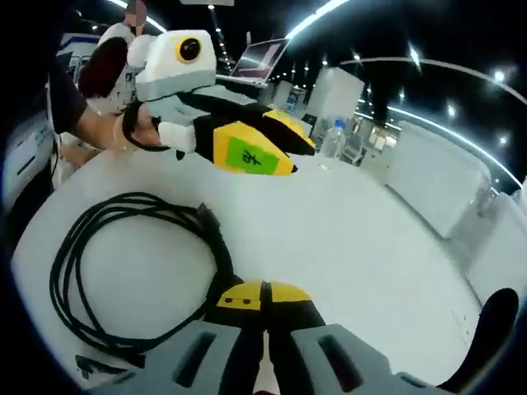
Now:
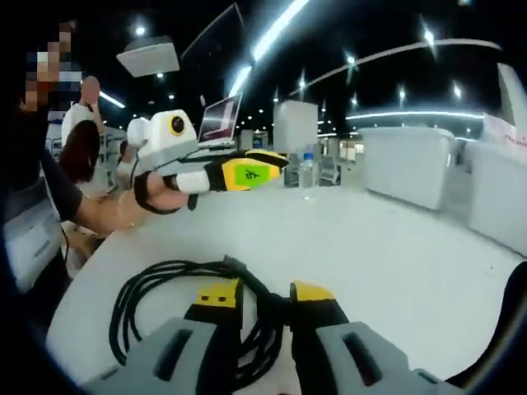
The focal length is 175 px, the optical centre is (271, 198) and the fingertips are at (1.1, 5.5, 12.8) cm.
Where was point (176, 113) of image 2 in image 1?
[195, 34]
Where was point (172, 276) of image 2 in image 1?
[136, 212]
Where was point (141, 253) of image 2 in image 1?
[120, 179]
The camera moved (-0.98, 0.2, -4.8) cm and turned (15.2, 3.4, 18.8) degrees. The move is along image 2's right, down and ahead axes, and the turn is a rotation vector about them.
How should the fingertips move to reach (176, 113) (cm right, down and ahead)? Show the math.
Same point in image 1: (195, 34)
Lens distortion: too large to triangulate
Estimated depth ~ 17.4 cm
Right of the camera ~ -11.7 cm
Down from the camera ~ -10.5 cm
Offset = (right, down, depth) - fingertips = (-11.7, -10.5, 17.4) - (1.1, 5.5, 12.8) = (-12.8, -16.0, 4.6) cm
Between the fingers? no
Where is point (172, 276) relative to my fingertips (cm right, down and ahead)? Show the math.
Same point in image 1: (136, 212)
Lens distortion: too large to triangulate
Estimated depth ~ 15.6 cm
Right of the camera ~ -10.9 cm
Down from the camera ~ 8.6 cm
Offset = (right, down, depth) - fingertips = (-10.9, 8.6, 15.6) - (1.1, 5.5, 12.8) = (-12.0, 3.1, 2.8) cm
Between the fingers? no
